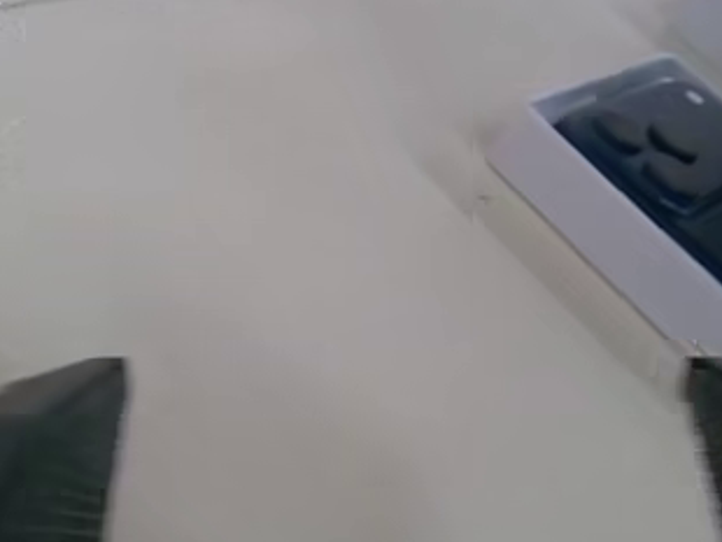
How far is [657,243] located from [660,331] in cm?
2.4

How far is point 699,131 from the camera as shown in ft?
0.902

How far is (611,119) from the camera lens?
0.842 feet

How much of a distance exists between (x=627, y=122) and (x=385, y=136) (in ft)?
0.221

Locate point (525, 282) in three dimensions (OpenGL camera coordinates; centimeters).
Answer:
(4.1, -0.3, -23.5)

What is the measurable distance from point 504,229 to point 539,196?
0.016 meters

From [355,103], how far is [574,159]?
0.062 meters

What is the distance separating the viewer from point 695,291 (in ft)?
0.763

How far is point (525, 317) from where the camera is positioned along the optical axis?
0.226 metres

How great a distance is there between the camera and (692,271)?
0.231 m

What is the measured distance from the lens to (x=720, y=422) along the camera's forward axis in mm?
96

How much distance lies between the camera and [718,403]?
0.096 meters

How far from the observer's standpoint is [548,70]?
1.041 ft

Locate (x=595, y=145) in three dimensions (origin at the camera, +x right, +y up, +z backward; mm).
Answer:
(62, 33, -250)

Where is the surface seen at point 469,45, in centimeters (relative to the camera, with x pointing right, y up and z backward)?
(3.5, 7.4, -30.5)

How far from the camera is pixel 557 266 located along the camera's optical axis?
0.245 m
